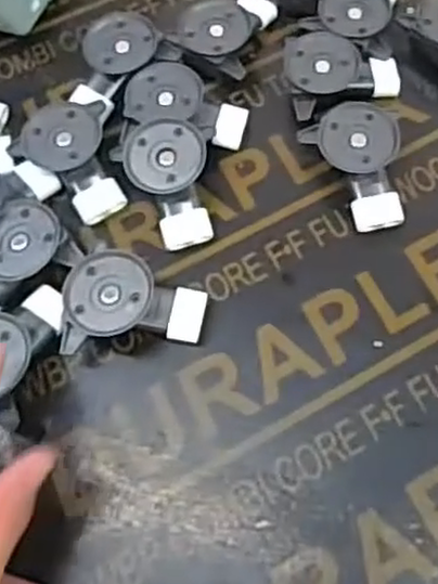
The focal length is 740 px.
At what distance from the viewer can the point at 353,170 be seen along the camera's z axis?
38.0 centimetres

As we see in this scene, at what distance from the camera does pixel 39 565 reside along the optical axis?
35.9 centimetres

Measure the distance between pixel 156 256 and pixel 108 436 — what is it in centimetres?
9.6

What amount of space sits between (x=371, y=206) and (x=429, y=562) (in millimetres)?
169

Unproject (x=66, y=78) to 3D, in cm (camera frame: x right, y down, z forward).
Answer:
(-9.5, -13.3, 45.7)

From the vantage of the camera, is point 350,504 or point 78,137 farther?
point 78,137

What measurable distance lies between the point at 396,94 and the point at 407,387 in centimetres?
16.8

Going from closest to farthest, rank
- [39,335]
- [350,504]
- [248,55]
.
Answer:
1. [350,504]
2. [39,335]
3. [248,55]

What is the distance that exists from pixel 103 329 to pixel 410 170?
0.184 metres

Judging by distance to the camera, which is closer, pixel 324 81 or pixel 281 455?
pixel 281 455

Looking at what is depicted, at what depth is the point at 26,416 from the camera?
383mm

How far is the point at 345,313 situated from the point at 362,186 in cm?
6.8

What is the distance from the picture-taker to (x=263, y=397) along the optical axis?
371 mm

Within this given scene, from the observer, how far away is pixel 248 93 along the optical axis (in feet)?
1.427

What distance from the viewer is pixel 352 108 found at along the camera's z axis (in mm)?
391

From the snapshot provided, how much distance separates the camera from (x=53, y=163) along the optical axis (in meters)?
0.409

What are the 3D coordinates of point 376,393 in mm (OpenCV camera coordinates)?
(77, 48, 364)

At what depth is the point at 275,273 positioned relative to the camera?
1.291ft

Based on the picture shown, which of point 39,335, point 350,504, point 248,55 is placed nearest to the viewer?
point 350,504

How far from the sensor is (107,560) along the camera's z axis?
0.357 m

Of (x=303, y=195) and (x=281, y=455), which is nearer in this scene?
(x=281, y=455)

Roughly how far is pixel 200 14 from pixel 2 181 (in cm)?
14.7

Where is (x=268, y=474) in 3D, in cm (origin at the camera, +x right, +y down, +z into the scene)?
(2.4, 8.2, 35.9)
